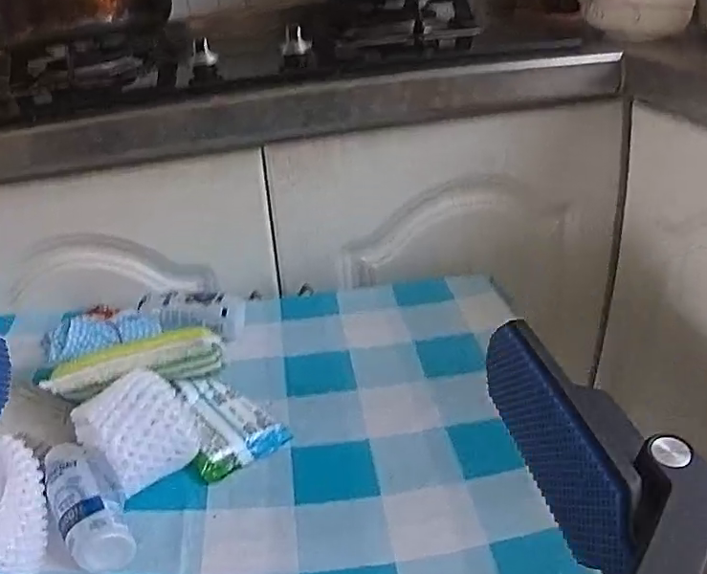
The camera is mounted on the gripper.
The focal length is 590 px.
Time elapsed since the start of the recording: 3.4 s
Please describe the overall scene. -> A table covered with a blue and white checked cloth stands in front of pale kitchen cabinets, with a gas stove on the counter above them. Several items, including a white bottle, white foam netting and some packets, are gathered on the left side of the table. A blue, textured gripper pad on a dark mount is visible on the right.
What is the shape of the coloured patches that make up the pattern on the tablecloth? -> Square or rectangular
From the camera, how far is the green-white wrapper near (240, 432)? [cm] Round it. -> 41 cm
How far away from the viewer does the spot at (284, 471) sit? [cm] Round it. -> 40 cm
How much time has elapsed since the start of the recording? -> The elapsed time since the start of the recording is 3.4 seconds.
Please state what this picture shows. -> The picture shows a kitchen table with a checked cloth and a group of small items on it, with part of a gripper visible at the edge.
